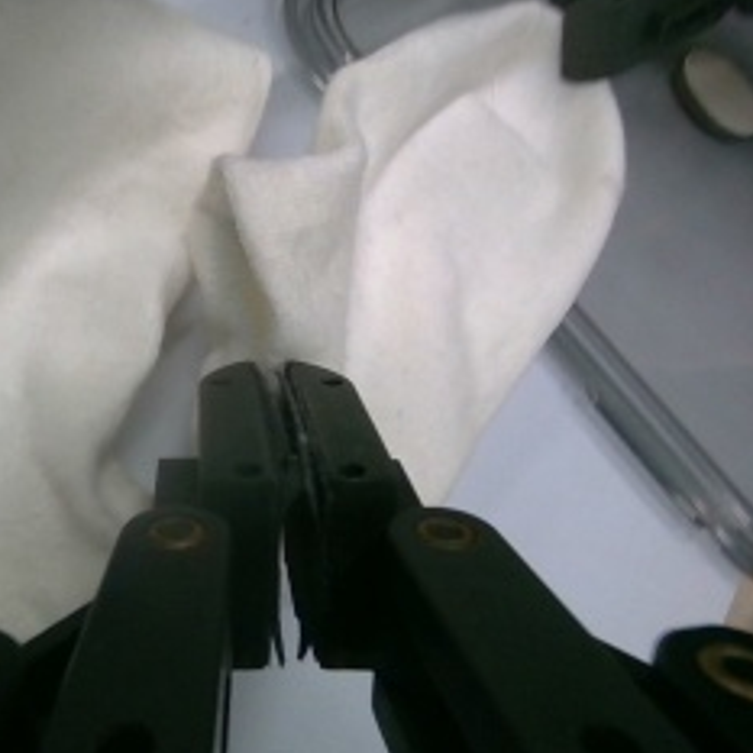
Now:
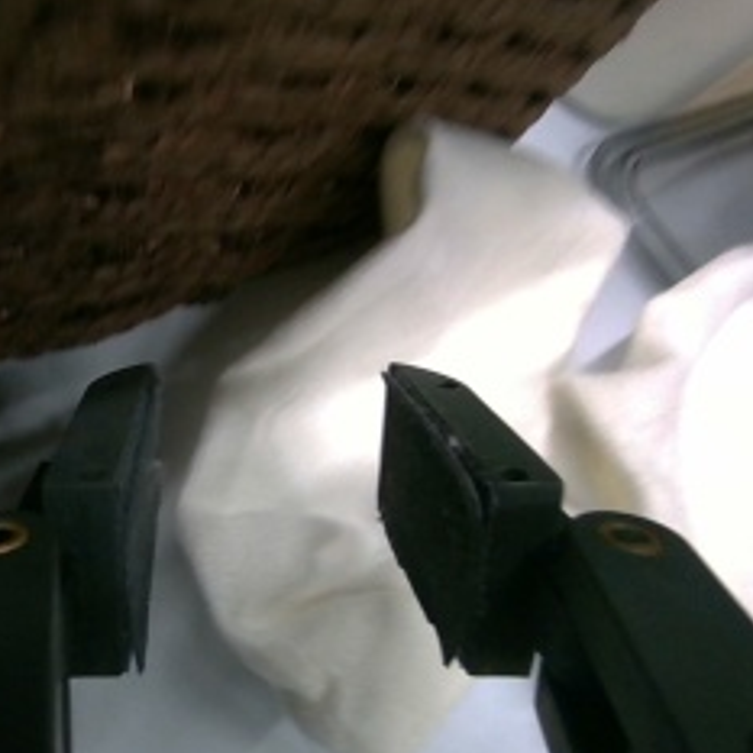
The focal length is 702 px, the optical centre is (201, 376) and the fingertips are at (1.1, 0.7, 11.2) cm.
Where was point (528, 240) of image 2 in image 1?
[77, 96]
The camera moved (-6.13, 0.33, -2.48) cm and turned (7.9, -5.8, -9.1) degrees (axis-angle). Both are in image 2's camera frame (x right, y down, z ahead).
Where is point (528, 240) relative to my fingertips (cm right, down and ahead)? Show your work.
In image 1: (77, 96)
Lens distortion: small
With the camera's turn undone = (77, 96) rotated by (-7.9, 5.8, 9.1) degrees = (189, 195)
Disparity in x = 189 - 528 = -339 px
Pixels from centre = 189 - 201 = -12 px
Depth = (focal length * move right - pixels from centre * move ahead) / disparity = (702 * (-6.13) - (-12) * (-2.48)) / (-339) = (-4303.26 - 29.76) / (-339) = -4333.02 / (-339) = 12.8 cm
Right of the camera = (x - centre x) * depth / focal length = (528 - 201) * 12.8 / 702 = 6.0 cm
Down from the camera = (y - centre y) * depth / focal length = (240 - 376) * 12.8 / 702 = -2.5 cm
Offset = (right, down, depth) - fingertips = (6.0, -2.5, 12.8) - (1.1, 0.7, 11.2) = (4.9, -3.2, 1.6) cm
If I closed now, would that point be between the fingertips? no
